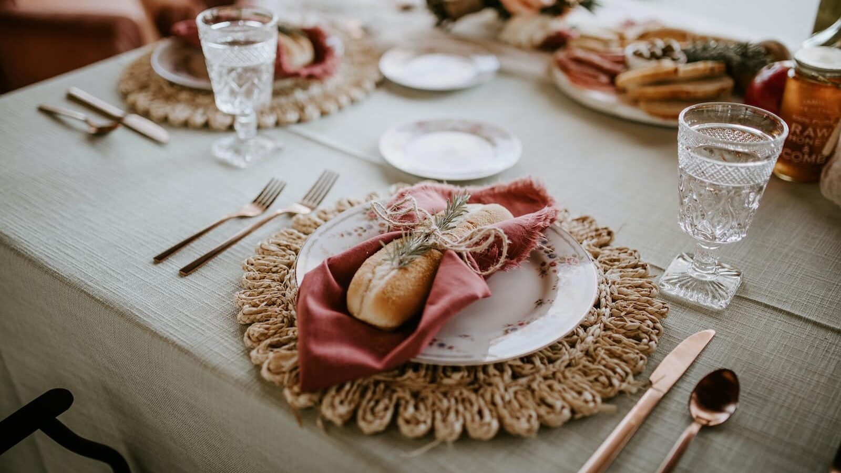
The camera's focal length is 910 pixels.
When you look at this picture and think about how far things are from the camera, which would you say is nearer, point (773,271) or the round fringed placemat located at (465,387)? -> round fringed placemat located at (465,387)
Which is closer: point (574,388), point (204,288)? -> point (574,388)
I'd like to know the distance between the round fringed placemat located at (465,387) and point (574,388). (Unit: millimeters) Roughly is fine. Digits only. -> 87
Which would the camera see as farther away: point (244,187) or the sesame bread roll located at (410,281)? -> point (244,187)
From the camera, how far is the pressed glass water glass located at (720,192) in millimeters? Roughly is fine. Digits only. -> 813
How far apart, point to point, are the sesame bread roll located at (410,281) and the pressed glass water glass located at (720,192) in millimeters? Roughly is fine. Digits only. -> 293
